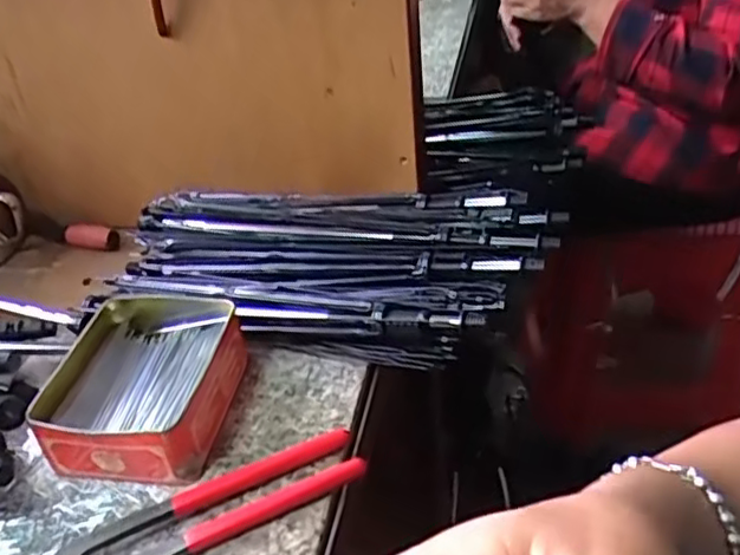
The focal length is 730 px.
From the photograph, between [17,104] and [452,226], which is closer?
[452,226]

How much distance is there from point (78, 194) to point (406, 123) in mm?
330

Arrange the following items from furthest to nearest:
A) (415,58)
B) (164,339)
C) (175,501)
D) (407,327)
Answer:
(415,58), (164,339), (407,327), (175,501)

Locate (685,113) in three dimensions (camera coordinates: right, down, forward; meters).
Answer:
(0.400, -0.208, 0.922)

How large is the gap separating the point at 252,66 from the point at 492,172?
226 mm

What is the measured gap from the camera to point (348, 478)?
41.4 cm

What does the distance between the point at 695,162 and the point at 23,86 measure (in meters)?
0.835

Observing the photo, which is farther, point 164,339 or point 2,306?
point 2,306

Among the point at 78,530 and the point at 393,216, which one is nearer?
the point at 78,530

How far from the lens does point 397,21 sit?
542 mm

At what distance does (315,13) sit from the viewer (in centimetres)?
55.1

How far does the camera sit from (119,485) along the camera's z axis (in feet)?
1.419

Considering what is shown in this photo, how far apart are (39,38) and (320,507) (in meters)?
0.461

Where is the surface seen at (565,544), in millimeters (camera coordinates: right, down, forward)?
(45, 62, 168)

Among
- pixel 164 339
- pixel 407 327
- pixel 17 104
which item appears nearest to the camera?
pixel 407 327

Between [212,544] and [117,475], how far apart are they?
0.255 ft

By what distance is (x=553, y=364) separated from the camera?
152.9 centimetres

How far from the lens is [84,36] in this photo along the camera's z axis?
597mm

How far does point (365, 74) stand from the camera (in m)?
0.579

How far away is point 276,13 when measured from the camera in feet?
1.846

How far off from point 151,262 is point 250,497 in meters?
0.267

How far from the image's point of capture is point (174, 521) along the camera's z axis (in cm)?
40.6

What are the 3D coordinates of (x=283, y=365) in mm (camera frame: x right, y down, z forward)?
(-60, 61, 502)
